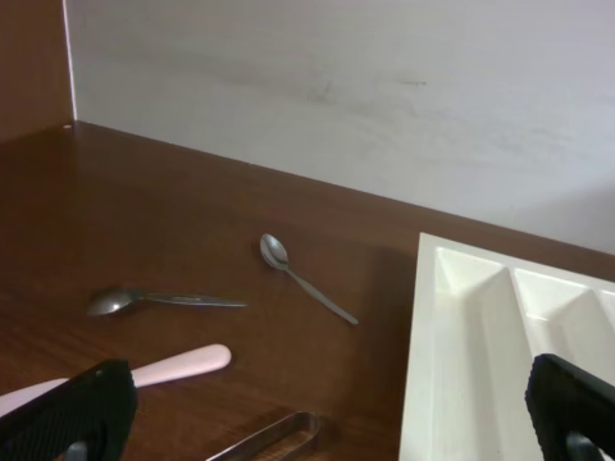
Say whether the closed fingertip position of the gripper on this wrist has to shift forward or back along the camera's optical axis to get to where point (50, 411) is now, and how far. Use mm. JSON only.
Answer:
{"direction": "back", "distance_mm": 23}

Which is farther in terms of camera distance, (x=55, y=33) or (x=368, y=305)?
(x=55, y=33)

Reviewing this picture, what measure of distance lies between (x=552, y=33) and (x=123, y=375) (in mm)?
555

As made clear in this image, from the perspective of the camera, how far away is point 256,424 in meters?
0.275

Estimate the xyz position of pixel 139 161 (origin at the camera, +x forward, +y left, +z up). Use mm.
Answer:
(613, 241, 99)

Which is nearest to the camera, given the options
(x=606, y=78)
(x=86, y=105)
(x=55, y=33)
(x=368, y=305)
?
(x=368, y=305)

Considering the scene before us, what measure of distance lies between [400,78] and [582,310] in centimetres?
34.8

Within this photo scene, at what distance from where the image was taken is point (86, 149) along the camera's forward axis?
0.629 meters

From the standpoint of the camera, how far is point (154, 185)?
1.822 feet

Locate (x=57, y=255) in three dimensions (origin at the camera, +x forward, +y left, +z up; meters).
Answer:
(0.402, 0.233, -0.023)

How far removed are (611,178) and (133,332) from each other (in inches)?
22.45

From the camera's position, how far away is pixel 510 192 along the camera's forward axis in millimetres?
553

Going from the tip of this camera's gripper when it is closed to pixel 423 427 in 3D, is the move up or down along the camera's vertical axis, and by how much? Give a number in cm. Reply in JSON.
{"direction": "down", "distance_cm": 7.6}

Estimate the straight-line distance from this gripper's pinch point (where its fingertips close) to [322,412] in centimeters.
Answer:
21.4

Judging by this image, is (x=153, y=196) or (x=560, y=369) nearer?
(x=560, y=369)

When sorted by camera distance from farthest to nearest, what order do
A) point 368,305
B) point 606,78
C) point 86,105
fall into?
point 86,105 > point 606,78 > point 368,305

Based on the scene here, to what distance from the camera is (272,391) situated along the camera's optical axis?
0.981 feet

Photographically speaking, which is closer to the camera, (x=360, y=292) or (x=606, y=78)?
(x=360, y=292)

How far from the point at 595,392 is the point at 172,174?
22.89 inches

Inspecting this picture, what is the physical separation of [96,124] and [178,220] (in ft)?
1.182

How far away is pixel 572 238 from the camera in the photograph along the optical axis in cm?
55.3

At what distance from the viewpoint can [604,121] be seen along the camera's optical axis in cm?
48.0

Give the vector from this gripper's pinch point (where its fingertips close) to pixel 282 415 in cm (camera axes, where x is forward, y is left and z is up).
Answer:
(18.7, 2.2, -9.1)

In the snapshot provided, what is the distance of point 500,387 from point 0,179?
1.910ft

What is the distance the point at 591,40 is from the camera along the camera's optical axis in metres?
0.451

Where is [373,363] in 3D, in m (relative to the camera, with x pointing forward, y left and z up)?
(0.333, -0.054, -0.107)

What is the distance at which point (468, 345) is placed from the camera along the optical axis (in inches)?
14.26
